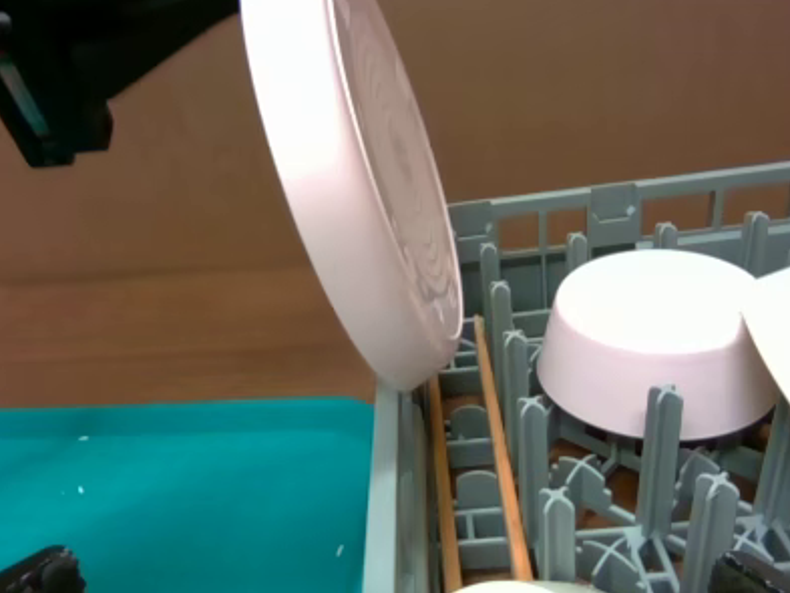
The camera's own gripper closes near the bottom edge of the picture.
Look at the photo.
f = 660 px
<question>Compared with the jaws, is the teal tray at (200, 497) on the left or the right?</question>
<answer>Left, that's it.</answer>
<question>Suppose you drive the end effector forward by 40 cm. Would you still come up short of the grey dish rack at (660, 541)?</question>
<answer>no</answer>
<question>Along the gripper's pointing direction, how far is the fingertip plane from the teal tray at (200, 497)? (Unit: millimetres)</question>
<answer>228 mm forward.</answer>
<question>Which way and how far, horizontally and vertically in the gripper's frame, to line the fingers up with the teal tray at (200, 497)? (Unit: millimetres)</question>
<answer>Move the gripper 111 mm left and 161 mm down.</answer>
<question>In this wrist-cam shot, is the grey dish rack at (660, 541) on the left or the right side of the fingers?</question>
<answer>Easy: right.</answer>
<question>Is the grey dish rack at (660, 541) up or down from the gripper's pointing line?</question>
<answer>Move down.</answer>
